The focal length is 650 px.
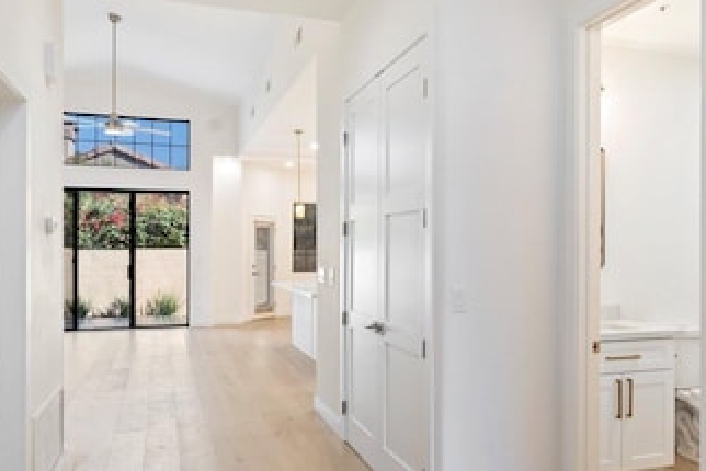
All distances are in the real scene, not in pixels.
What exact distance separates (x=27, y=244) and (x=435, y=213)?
72.2 inches

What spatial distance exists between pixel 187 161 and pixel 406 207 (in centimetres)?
891

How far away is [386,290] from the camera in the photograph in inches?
147

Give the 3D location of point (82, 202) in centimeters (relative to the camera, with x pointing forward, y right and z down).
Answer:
(1119, -443, -52)

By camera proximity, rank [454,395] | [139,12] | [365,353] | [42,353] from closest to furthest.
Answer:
[454,395]
[42,353]
[365,353]
[139,12]

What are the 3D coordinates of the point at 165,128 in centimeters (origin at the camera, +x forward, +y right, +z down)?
(1165, -320, -184)

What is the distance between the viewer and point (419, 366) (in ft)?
10.6

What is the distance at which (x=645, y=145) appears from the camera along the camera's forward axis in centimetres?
438

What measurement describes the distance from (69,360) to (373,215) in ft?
18.7

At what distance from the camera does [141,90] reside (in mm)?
11488

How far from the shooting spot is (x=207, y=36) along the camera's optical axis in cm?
865

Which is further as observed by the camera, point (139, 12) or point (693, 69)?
point (139, 12)

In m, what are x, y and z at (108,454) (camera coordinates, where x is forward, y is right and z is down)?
(4.30, -1.56, 1.43)

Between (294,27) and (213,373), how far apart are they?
12.2 ft

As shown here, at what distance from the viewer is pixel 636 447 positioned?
3452 millimetres

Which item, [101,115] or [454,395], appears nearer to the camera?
[454,395]

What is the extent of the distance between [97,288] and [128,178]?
1.90m

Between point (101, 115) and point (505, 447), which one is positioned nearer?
point (505, 447)

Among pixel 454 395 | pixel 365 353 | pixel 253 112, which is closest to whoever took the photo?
pixel 454 395

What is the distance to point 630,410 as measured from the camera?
11.3ft

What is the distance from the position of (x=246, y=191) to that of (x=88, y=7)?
494 cm

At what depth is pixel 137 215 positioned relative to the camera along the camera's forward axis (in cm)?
1140

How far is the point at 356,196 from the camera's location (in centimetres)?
432
